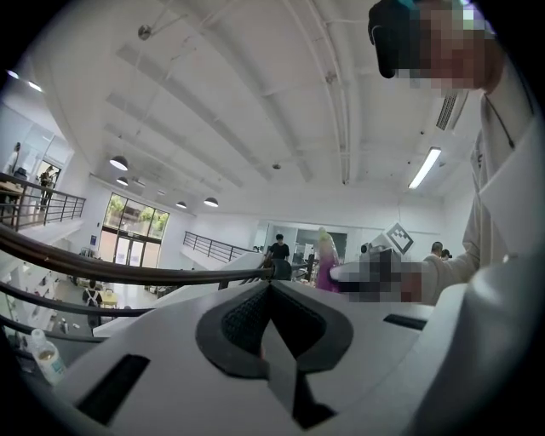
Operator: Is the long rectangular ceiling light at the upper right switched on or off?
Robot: The long rectangular ceiling light is switched on.
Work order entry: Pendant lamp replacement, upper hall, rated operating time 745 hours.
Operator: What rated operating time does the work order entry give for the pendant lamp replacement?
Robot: The work order entry gives a rated operating time of 745 hours.
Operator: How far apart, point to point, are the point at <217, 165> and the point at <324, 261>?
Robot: 16.8 feet
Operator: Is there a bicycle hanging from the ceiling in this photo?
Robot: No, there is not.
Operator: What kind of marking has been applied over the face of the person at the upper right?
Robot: A pixelated mosaic.
